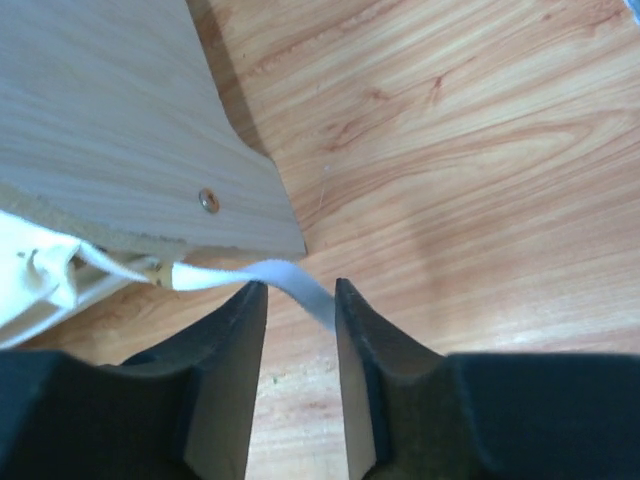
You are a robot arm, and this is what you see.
Operator: What's the distance to the surface at (509, 172) from the camera position in metres?
Robot: About 0.222 m
Operator: I'd like the distance from the camera to the surface at (152, 100). Give it in metres.
Robot: About 0.177 m
Operator: By how much does the camera's distance to the surface at (274, 379) exceed its distance to the surface at (98, 94) in metres?
Robot: About 0.122 m
